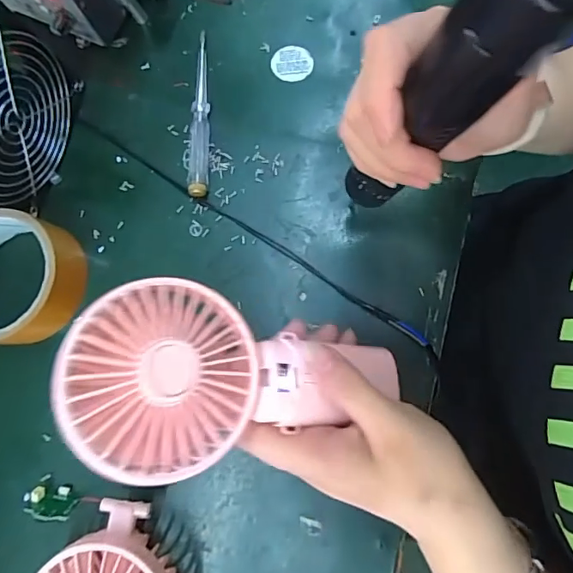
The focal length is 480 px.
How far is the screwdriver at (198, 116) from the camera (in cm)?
38.4
